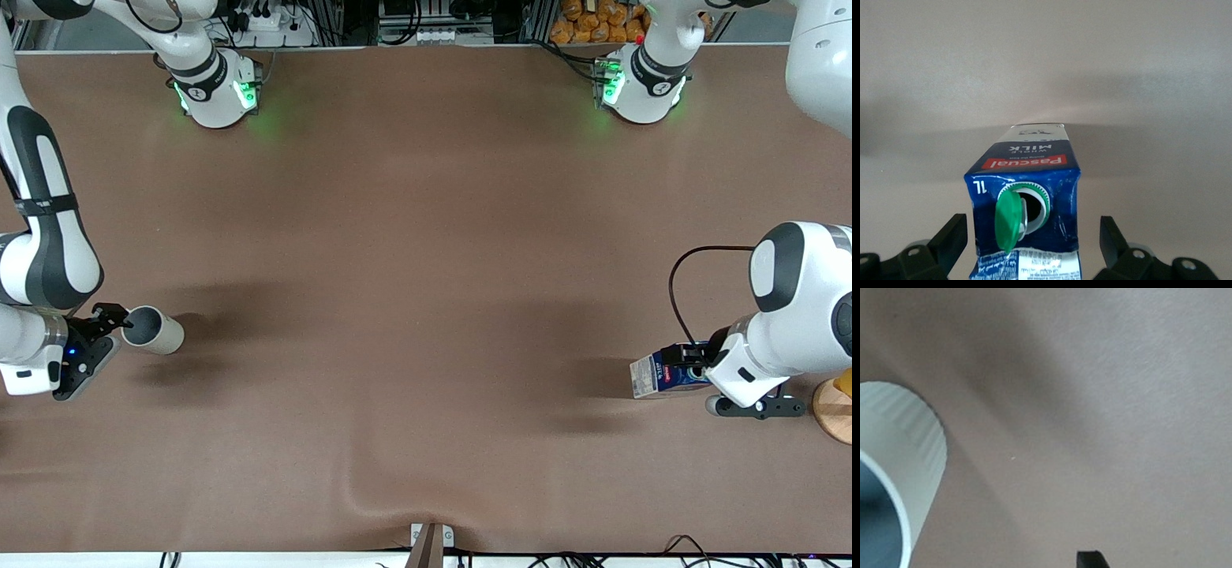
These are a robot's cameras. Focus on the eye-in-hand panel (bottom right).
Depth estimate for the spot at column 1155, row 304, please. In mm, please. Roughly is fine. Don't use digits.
two hundred thirty-six millimetres
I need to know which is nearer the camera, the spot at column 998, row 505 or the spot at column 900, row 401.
the spot at column 900, row 401
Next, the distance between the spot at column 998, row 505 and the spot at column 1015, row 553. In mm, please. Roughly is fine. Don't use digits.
thirty-one millimetres
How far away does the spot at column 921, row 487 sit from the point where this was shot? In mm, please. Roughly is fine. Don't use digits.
two hundred three millimetres
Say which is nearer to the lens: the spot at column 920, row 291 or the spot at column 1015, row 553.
the spot at column 920, row 291
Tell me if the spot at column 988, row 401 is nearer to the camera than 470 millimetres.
yes
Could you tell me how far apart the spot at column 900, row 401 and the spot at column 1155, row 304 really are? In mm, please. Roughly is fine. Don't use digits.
one hundred thirty-two millimetres
